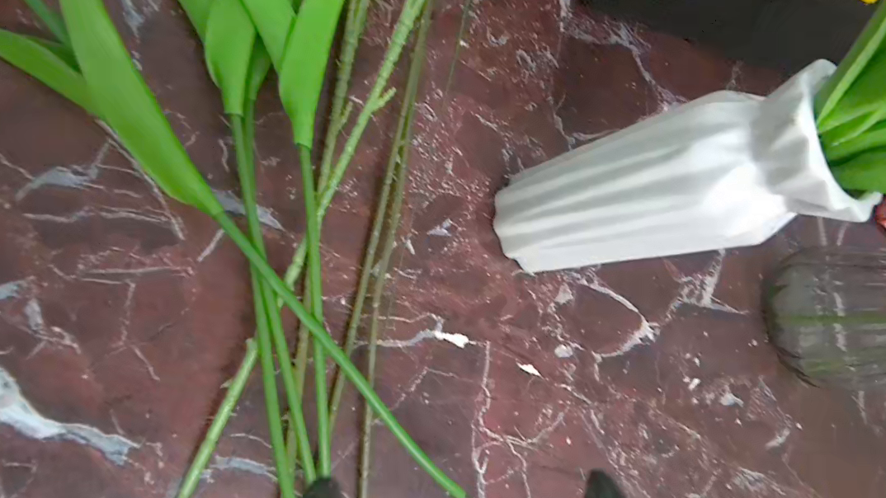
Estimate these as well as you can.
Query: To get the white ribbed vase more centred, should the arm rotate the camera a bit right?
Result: yes
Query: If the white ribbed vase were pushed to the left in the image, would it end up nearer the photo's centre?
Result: yes
